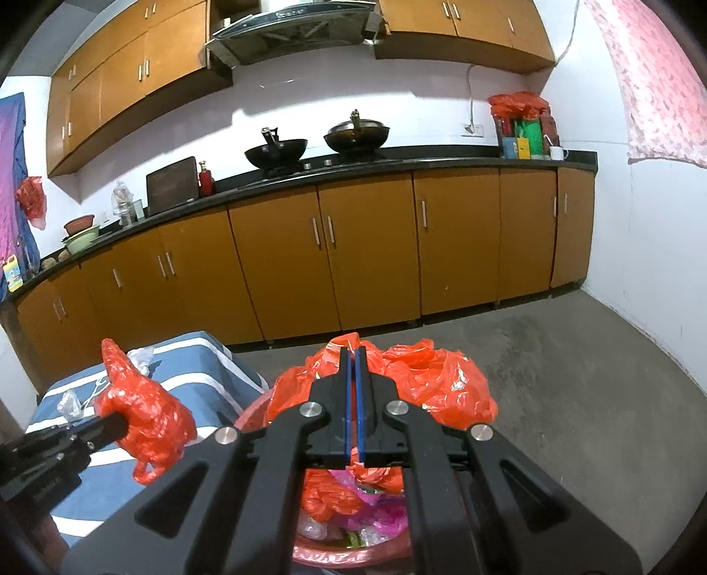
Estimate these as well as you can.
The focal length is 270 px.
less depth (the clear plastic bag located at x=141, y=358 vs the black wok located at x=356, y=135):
The clear plastic bag
